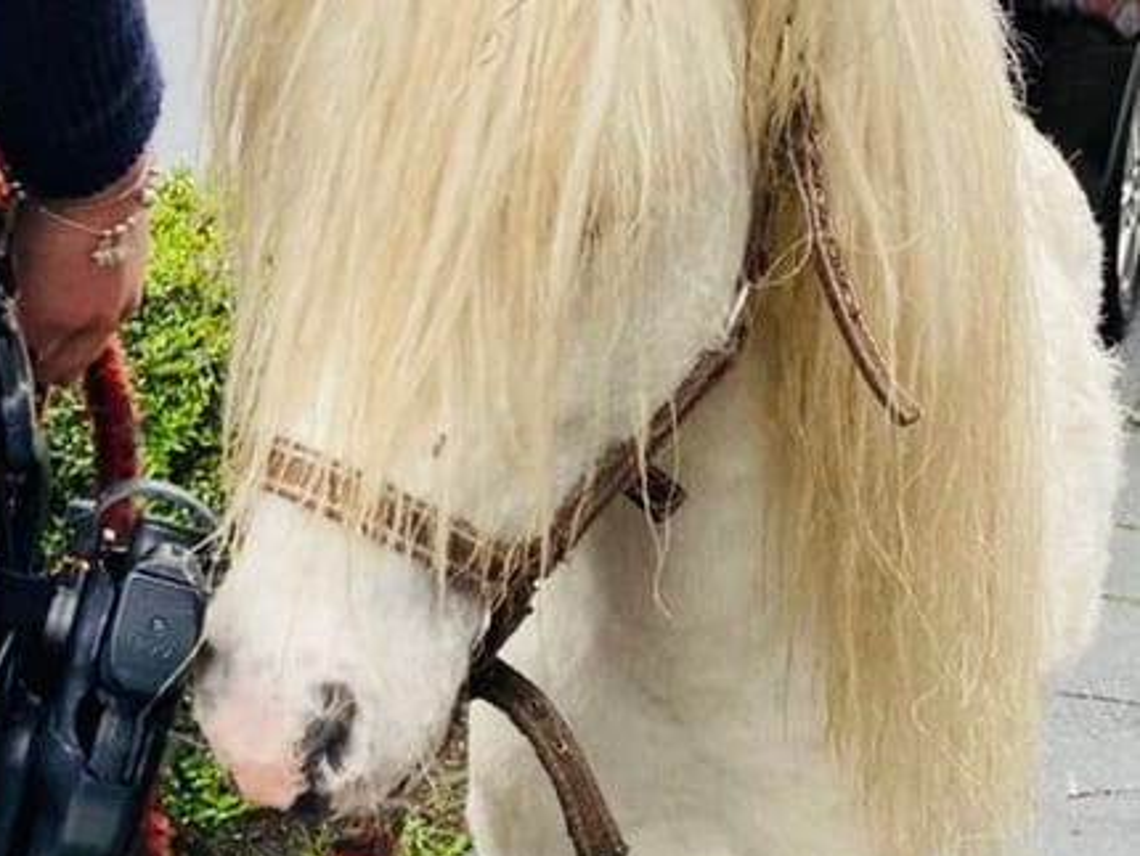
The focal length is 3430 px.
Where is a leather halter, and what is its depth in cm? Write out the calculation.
Location: (587, 504)
Edges: (470, 695), (831, 213)
Size in pixels = √((831 − 470)² + (695 − 213)²) = 602 px
Physical size ≈ 32.2 cm
Depth = focal length × physical size / size in pixels = 3430 × 32.2 / 602 = 183.5 cm
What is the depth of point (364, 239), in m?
1.718
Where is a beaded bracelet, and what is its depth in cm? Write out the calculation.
Location: (117, 231)
Edges: (83, 234), (155, 194)
Size in pixels = √((155 − 83)² + (234 − 194)²) = 82 px
Physical size ≈ 4.6 cm
Depth = focal length × physical size / size in pixels = 3430 × 4.6 / 82 = 192.4 cm
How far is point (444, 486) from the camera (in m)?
1.717
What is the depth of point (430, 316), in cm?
169.7
